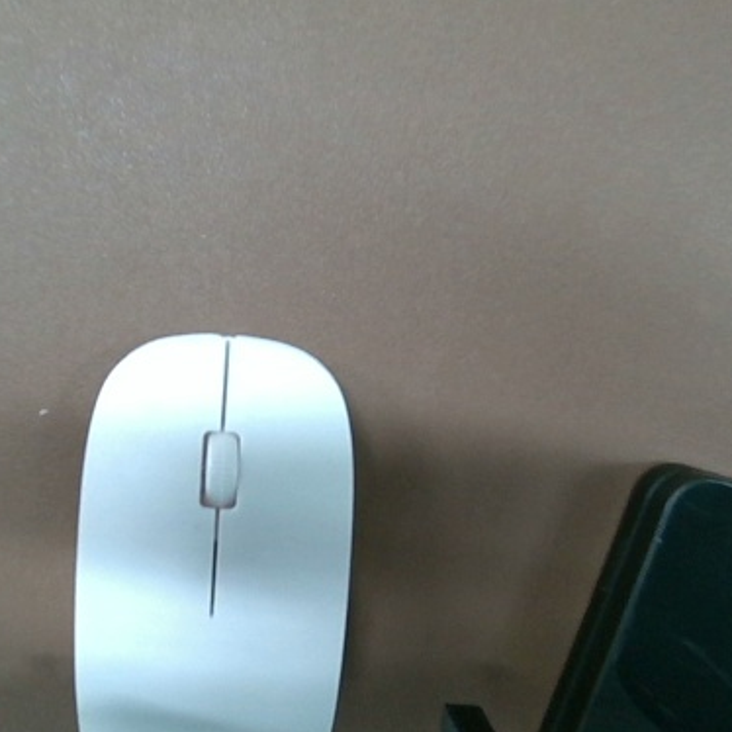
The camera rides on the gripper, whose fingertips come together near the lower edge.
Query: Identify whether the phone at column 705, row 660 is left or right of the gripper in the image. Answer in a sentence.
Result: In the photo, the phone at column 705, row 660 is found to the right of the gripper.
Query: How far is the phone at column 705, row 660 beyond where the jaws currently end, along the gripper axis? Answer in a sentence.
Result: The remaining forward travel before the fingers are even with the phone at column 705, row 660 is 1.1 centimetres.
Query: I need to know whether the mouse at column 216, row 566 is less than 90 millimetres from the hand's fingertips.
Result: yes
